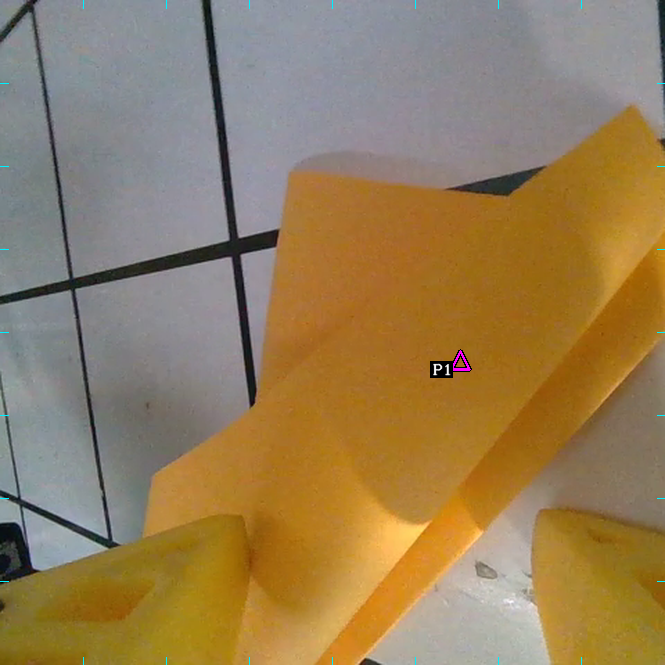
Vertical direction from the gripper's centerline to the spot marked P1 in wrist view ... up
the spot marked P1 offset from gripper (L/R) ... right 1.0cm
